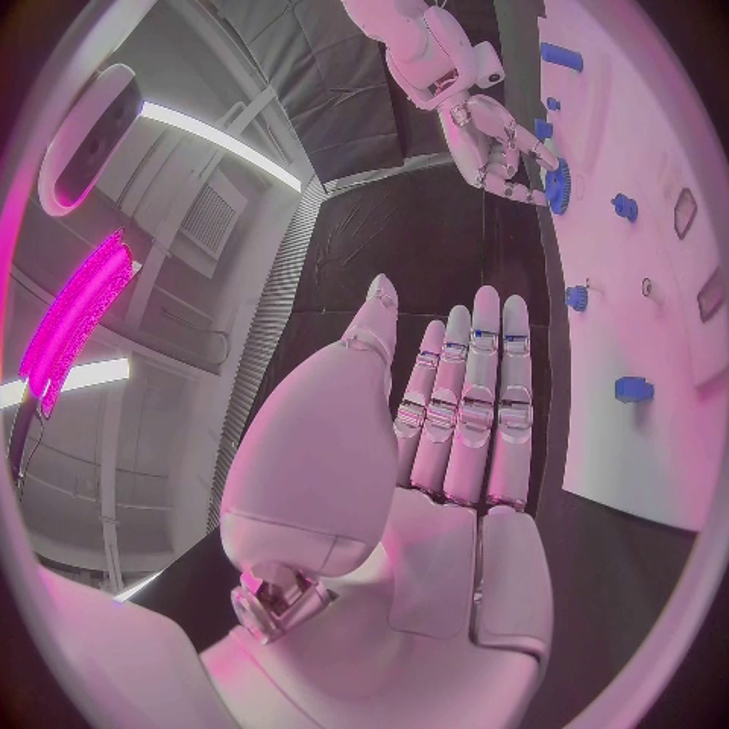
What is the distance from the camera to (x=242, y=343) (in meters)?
1.429

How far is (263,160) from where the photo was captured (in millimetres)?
1323

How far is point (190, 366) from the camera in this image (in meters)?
1.275

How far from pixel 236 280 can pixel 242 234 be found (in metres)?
0.381

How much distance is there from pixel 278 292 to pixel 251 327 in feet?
1.133

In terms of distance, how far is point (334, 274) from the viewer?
108.2 cm

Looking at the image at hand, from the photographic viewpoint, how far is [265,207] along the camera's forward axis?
1.721m

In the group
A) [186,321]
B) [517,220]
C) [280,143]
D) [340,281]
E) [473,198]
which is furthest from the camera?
[280,143]

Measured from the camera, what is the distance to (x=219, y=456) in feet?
4.086

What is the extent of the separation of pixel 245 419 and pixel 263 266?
43.86 inches

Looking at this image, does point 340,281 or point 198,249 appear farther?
point 198,249

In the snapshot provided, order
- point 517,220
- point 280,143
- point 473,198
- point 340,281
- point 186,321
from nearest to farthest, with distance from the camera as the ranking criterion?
point 517,220 → point 473,198 → point 340,281 → point 186,321 → point 280,143

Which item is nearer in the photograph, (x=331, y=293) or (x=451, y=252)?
(x=451, y=252)

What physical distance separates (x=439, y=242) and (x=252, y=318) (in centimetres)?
142.9

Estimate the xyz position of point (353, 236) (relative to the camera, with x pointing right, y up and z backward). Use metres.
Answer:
(-0.080, 0.592, -1.089)

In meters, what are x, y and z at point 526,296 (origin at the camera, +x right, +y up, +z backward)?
(0.512, 0.179, -0.538)

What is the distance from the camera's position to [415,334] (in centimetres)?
74.5

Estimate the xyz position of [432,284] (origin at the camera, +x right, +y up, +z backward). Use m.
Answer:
(0.250, 0.252, -0.754)

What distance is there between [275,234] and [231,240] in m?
0.422

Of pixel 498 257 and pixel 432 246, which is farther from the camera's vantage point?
pixel 432 246

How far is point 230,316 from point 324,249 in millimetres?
973

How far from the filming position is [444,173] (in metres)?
0.866

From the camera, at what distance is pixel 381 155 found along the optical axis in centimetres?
104.1
